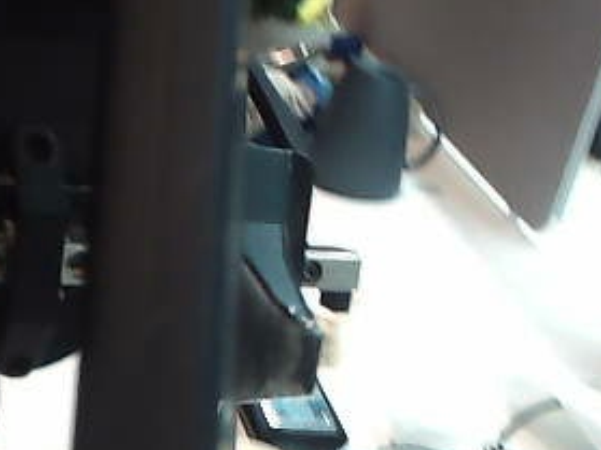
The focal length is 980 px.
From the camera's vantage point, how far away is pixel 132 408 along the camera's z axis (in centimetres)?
6.8

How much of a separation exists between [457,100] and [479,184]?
15.5 centimetres

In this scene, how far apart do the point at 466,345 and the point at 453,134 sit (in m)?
0.64

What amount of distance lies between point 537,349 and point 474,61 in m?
0.63

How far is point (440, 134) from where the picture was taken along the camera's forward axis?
167.4 cm

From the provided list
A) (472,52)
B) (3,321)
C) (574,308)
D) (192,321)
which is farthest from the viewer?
(472,52)

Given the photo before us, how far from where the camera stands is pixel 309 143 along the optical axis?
140.2cm

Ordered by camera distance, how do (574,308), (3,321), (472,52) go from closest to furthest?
(3,321) → (574,308) → (472,52)

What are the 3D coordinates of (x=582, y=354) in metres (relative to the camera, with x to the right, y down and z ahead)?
(0.312, 0.144, 1.096)

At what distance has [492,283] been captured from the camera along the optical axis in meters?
1.21

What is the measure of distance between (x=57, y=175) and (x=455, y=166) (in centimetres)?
142.6

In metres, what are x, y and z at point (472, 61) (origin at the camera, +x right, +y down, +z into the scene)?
(0.271, -0.257, 1.569)

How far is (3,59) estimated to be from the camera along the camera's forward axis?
0.718 ft

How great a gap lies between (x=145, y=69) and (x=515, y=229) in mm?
1370

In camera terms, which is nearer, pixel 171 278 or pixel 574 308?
pixel 171 278

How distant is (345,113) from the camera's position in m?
1.34

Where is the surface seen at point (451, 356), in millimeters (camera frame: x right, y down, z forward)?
(157, 137, 1024)

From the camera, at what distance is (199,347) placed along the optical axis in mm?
69

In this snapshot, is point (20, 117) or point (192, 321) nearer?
point (192, 321)

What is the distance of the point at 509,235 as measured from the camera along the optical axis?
4.496 ft

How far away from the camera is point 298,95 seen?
145.4cm

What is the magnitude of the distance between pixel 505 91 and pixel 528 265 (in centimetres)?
30.3

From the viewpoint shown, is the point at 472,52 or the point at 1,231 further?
the point at 472,52
